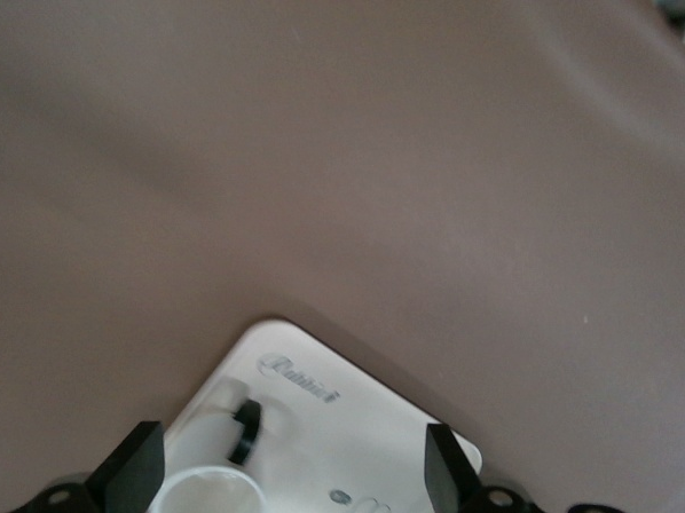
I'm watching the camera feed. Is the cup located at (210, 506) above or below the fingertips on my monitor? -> In the photo, the cup located at (210, 506) is below the fingertips.
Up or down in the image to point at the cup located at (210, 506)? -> It's down.
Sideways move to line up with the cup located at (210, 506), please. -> Should be 95 millimeters left.
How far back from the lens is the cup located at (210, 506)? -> Approximately 413 millimeters.
